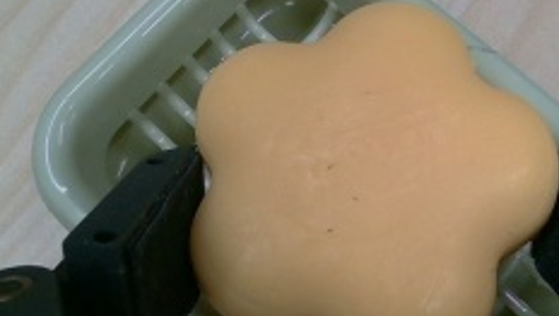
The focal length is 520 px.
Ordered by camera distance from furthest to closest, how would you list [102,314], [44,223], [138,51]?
[44,223], [138,51], [102,314]

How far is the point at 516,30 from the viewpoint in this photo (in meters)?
0.139

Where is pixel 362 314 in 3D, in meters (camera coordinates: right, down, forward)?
(0.012, 0.022, 0.072)

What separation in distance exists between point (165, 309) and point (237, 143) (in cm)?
2.7

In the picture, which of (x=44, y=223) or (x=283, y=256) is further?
(x=44, y=223)

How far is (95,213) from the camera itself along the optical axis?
3.04 inches

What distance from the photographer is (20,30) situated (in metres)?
0.159

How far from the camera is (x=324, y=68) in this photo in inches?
3.31

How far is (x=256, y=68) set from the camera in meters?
0.087

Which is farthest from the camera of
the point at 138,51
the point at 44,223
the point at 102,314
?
the point at 44,223

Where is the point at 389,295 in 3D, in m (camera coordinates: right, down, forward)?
(0.015, 0.019, 0.071)

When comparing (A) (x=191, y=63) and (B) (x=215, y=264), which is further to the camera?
(A) (x=191, y=63)

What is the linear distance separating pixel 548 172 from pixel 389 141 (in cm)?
2.5

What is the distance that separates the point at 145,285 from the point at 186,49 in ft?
0.223

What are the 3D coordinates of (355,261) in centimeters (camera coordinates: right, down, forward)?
(1.1, 1.5, 7.3)

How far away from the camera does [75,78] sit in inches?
4.63

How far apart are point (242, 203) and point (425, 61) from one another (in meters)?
0.036

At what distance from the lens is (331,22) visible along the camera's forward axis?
13.1 cm

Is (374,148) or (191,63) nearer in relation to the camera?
(374,148)

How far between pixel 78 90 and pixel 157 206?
0.162ft

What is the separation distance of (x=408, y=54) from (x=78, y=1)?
0.369 feet

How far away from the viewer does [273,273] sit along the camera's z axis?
7.4 centimetres

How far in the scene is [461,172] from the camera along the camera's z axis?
0.075 m
